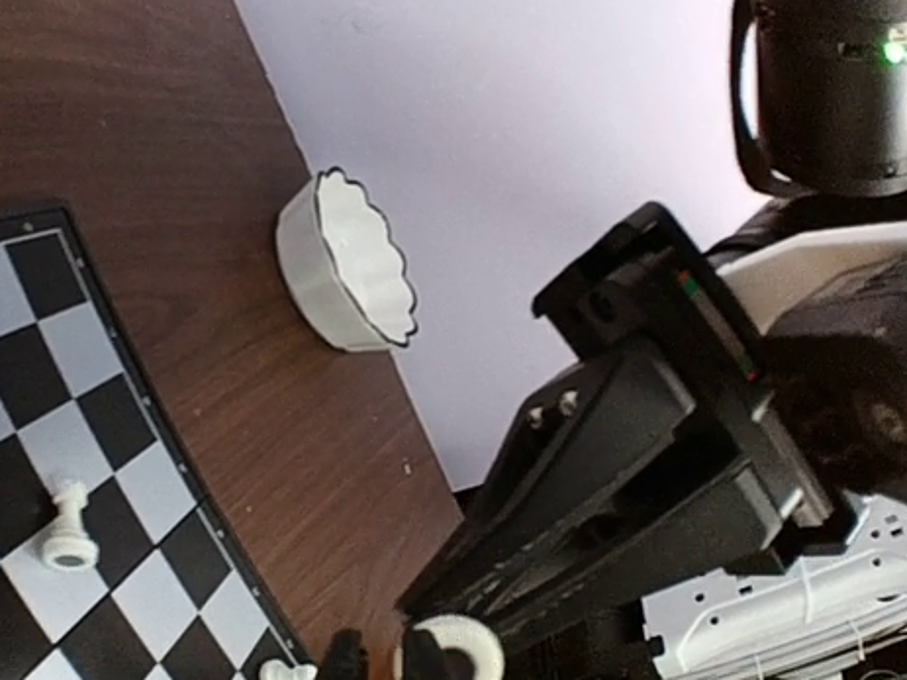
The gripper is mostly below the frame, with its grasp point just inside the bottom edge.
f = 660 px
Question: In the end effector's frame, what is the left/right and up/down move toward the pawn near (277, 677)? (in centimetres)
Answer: Left 4.6 centimetres, down 15.5 centimetres.

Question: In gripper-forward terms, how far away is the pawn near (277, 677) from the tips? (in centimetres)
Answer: 10.0 centimetres.

